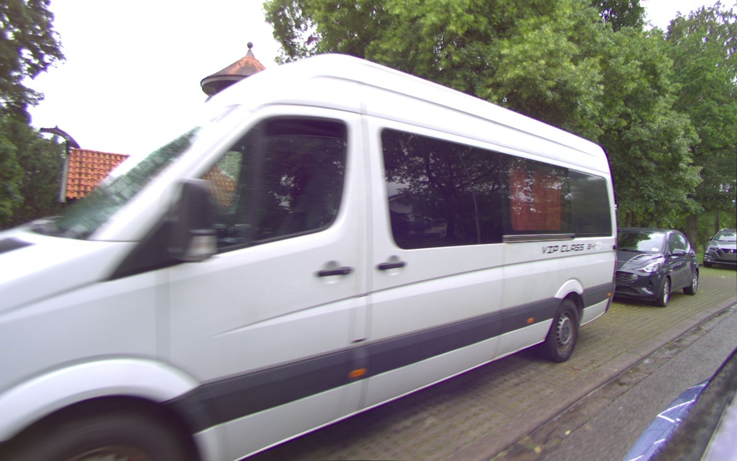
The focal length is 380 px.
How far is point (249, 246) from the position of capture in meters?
1.89

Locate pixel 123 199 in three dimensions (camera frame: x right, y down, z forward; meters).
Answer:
(-1.89, -0.20, 3.01)

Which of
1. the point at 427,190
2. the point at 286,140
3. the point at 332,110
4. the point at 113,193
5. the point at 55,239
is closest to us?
the point at 55,239

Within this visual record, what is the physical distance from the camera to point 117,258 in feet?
5.19

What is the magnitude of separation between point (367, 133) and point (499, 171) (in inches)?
56.6

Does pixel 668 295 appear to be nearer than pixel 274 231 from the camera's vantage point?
No

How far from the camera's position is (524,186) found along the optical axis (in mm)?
3804

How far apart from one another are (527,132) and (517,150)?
1.08 ft

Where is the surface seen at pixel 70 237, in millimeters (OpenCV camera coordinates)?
(-1219, 44, 1584)

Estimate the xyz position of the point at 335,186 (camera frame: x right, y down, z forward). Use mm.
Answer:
(-169, -230, 2272)

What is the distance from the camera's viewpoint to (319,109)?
2.20 meters

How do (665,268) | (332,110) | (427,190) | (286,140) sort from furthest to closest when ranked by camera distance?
(665,268) → (427,190) → (332,110) → (286,140)

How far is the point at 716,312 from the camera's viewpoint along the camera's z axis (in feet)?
22.6

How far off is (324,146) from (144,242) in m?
1.04

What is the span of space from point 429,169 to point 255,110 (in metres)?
1.34

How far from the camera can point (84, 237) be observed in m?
1.55

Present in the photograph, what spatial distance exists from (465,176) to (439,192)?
12.3 inches

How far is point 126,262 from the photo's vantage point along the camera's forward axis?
5.27 feet

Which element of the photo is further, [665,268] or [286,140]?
[665,268]

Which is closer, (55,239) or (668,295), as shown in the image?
(55,239)

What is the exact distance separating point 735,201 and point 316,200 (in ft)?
123

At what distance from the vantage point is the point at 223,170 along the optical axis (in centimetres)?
185

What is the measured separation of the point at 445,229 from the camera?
2657 mm
